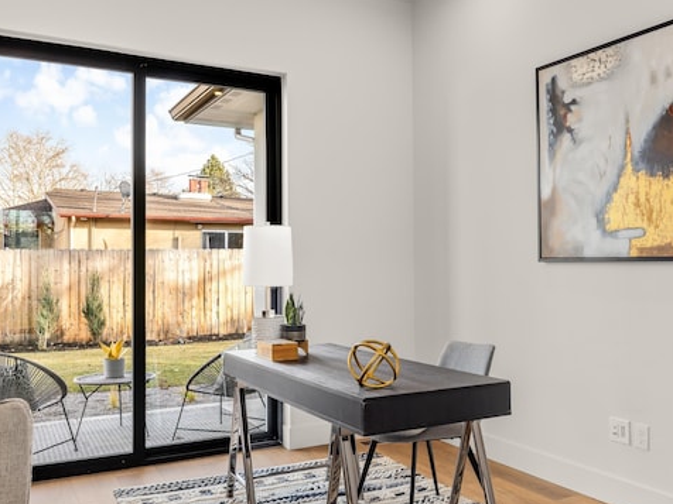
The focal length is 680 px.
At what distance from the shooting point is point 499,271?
149 inches

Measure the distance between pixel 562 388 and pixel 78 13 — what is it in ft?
10.3

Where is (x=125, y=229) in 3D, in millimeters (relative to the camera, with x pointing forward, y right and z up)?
(3842, -1174, 124)

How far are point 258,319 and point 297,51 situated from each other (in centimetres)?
189

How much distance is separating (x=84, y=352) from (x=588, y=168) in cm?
280

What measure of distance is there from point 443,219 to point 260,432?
69.0 inches

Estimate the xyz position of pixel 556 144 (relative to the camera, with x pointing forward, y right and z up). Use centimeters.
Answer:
(335, 110, 54)

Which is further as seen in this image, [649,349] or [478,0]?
[478,0]

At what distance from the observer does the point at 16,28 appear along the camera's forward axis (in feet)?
11.5

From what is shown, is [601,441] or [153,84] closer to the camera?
[601,441]

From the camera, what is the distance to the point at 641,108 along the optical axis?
2893 millimetres

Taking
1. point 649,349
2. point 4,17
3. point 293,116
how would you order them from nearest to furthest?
1. point 649,349
2. point 4,17
3. point 293,116

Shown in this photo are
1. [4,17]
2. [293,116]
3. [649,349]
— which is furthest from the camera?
[293,116]

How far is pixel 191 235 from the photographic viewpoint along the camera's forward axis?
402cm

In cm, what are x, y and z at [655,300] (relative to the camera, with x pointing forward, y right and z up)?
(285, 138, -21)

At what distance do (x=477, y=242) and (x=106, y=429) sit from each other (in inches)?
92.2

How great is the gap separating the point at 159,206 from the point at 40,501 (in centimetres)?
165

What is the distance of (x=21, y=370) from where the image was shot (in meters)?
3.59

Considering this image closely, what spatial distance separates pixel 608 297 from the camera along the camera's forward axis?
308 cm

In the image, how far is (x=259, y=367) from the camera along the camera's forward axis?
9.00 feet

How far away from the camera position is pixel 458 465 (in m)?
2.50

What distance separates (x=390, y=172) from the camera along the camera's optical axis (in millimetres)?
4460
